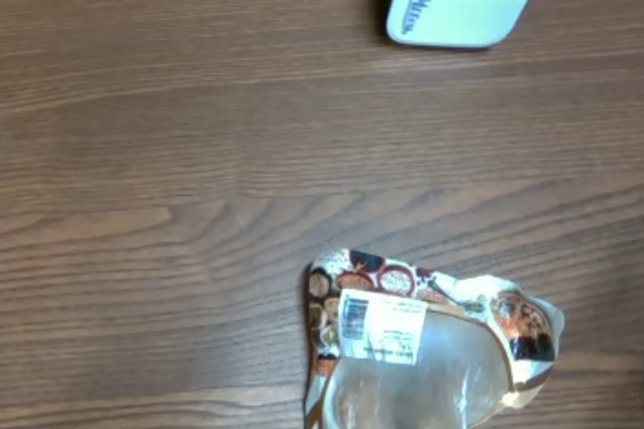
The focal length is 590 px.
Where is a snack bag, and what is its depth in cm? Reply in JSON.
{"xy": [433, 351], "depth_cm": 31.2}
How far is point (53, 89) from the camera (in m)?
0.416
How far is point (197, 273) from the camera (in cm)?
38.6
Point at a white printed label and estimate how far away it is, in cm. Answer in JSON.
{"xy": [381, 319], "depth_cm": 32.5}
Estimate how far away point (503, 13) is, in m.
0.395
